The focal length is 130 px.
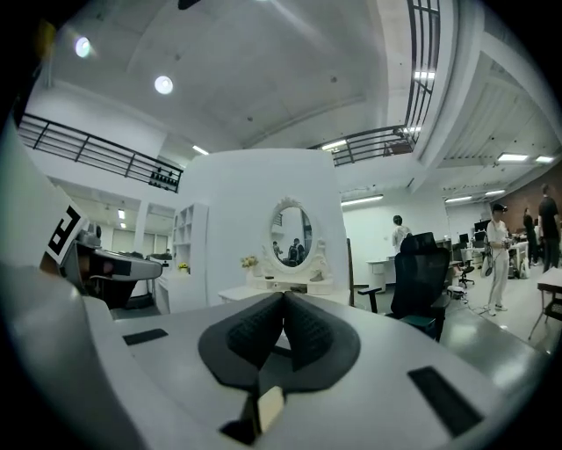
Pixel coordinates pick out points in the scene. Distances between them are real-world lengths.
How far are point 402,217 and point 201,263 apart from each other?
190.19 inches

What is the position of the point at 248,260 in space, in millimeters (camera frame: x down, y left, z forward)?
(372, 367, 1350)

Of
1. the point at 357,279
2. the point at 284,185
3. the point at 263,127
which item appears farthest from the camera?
the point at 263,127

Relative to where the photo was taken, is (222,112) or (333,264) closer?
(333,264)

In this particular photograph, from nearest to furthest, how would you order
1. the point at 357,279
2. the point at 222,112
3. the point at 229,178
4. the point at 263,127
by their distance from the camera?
the point at 229,178 → the point at 357,279 → the point at 222,112 → the point at 263,127

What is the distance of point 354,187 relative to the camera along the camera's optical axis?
2.899m

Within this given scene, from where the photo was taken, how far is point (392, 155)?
89.05 inches

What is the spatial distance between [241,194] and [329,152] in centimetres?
120.4

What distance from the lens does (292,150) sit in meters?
1.450

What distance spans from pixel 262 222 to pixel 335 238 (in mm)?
767

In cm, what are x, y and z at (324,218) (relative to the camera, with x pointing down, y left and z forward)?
(-6.0, -36.6, 114.4)

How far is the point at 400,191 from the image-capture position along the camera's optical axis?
3.104 m

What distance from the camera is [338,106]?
3.776 metres

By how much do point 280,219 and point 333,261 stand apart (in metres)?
0.666

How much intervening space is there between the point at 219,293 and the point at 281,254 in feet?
2.203

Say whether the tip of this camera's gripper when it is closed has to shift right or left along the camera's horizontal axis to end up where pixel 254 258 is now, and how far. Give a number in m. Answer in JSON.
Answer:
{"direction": "left", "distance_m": 0.298}

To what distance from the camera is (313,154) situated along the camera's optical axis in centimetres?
131.6

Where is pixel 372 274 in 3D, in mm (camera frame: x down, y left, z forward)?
(1227, -2228, 2832)

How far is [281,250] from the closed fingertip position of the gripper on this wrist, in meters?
1.219

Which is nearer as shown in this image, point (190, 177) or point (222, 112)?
point (190, 177)

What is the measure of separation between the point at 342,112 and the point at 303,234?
5692 mm

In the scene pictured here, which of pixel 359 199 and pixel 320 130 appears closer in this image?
pixel 359 199

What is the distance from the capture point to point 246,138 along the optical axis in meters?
5.119

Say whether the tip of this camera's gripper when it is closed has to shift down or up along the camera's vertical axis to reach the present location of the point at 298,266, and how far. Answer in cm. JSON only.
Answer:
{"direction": "down", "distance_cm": 31.7}

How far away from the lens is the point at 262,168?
5.310ft

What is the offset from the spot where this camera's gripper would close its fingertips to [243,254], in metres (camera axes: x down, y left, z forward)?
(0.289, 0.454, 1.399)

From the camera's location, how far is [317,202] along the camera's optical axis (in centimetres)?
119.9
